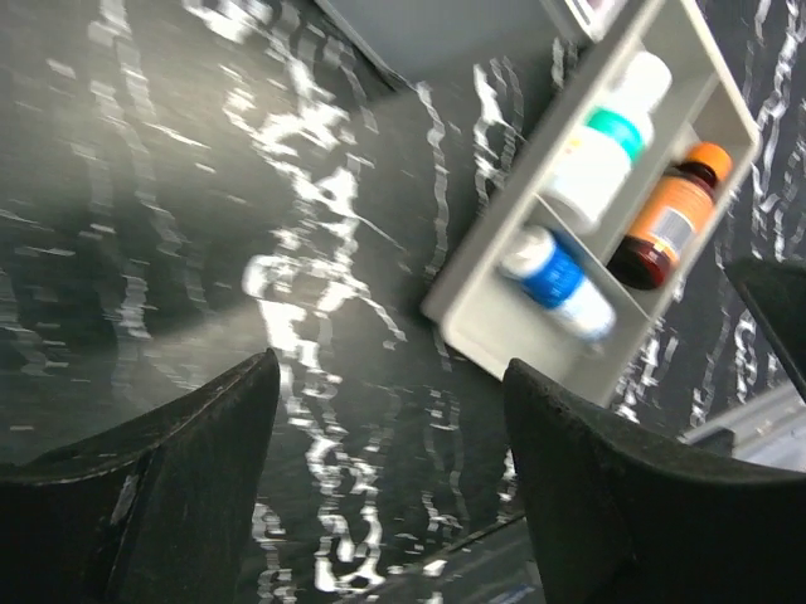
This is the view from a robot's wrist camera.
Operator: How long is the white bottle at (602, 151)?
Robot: 10.4 centimeters.
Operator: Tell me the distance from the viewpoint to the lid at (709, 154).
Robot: 31.2 centimeters.
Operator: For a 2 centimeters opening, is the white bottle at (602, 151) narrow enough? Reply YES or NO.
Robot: NO.
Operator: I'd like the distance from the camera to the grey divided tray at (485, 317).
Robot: 29.6 centimeters.
